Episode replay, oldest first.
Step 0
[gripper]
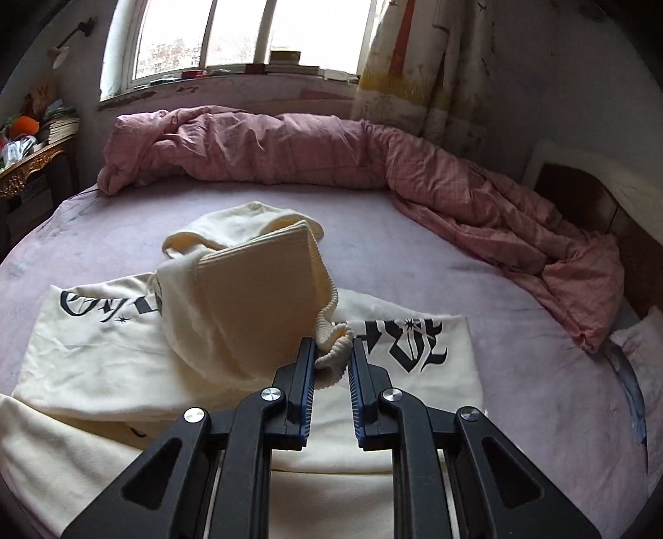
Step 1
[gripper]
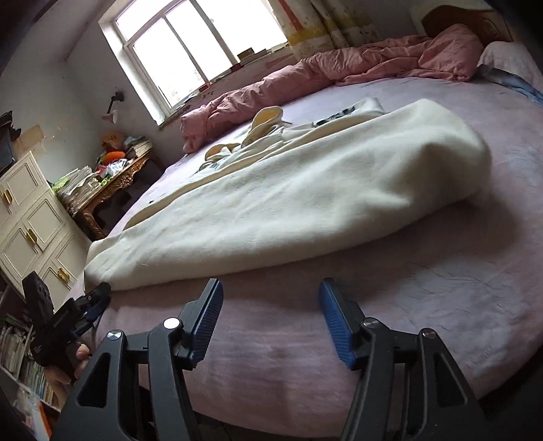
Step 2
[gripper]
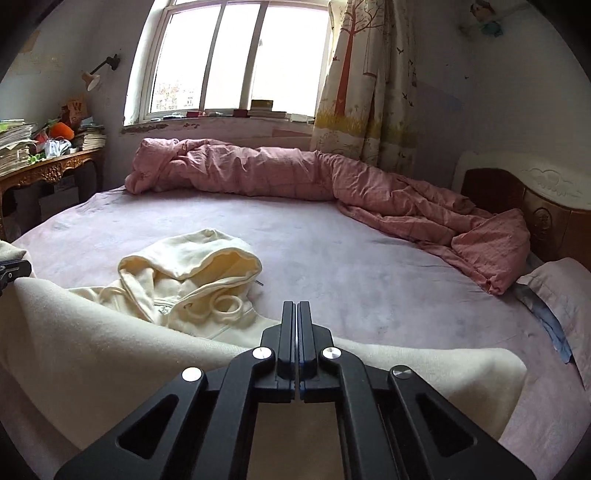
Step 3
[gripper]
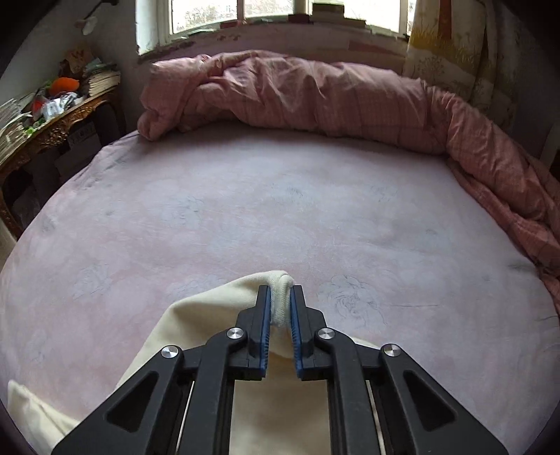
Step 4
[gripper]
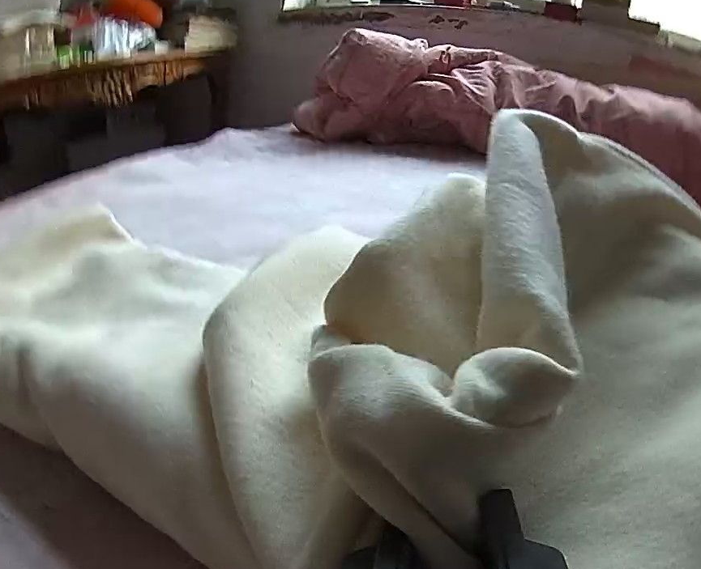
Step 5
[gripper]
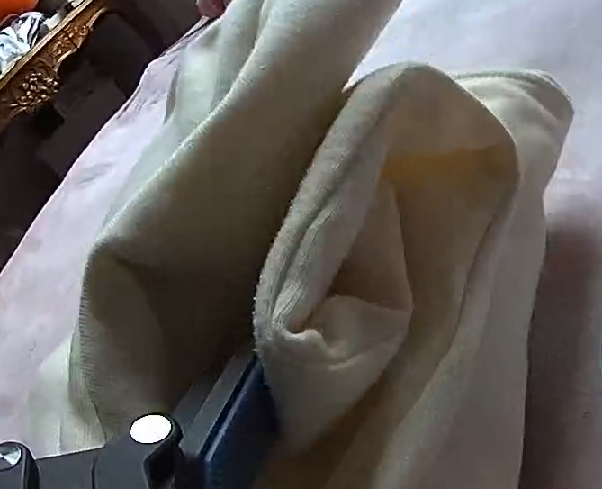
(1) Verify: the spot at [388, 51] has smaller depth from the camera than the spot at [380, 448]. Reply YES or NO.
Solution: NO.
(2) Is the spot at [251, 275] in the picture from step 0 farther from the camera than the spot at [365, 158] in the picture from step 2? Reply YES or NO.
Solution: NO.
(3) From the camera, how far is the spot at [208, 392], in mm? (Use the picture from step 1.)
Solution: About 95 mm.
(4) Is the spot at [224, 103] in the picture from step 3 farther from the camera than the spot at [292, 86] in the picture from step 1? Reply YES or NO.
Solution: NO.
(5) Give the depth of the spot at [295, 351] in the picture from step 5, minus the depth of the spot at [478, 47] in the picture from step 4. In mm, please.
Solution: -1067 mm.
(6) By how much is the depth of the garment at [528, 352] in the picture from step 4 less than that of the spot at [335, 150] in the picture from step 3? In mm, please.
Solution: 344 mm.
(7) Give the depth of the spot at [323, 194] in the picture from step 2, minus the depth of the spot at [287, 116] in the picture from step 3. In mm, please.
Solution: 468 mm.
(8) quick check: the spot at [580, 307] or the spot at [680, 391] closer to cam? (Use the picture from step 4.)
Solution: The spot at [680, 391].
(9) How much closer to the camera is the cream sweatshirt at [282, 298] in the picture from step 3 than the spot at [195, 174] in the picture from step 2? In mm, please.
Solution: 702 mm.
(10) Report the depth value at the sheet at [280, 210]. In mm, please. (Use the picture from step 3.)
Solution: About 307 mm.
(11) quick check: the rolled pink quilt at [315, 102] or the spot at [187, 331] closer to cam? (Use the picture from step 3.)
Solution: The spot at [187, 331].
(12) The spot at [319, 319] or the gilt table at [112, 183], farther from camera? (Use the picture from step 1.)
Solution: The gilt table at [112, 183].
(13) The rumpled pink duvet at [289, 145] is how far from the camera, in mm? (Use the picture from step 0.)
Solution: About 621 mm.
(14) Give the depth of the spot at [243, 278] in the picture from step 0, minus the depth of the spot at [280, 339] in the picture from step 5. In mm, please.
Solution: 20 mm.
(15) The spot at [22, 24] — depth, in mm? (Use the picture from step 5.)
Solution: About 1348 mm.
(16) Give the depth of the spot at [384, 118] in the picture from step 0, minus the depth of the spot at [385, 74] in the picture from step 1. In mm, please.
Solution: 214 mm.
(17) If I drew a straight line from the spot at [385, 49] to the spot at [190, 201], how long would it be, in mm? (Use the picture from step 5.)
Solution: About 403 mm.
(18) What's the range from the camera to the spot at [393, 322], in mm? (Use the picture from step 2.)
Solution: About 339 mm.
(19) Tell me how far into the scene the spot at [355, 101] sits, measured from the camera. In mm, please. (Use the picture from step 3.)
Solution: About 421 mm.
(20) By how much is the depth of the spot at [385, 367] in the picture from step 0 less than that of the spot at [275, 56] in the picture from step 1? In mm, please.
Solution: 759 mm.
